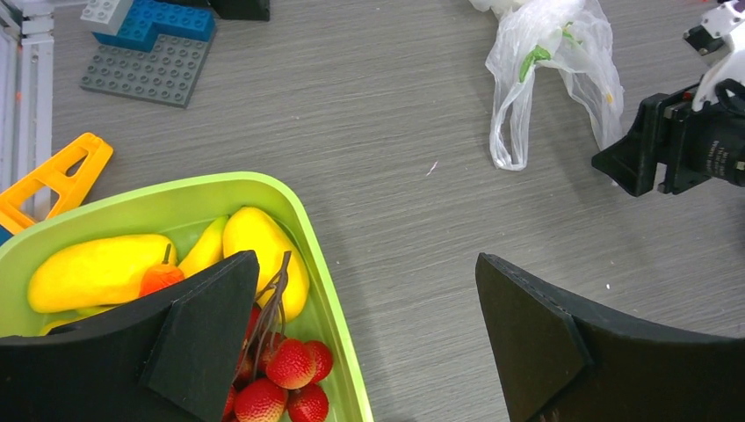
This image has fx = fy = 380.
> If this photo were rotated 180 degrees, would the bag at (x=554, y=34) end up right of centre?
No
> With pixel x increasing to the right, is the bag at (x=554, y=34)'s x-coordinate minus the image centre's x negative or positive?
Positive
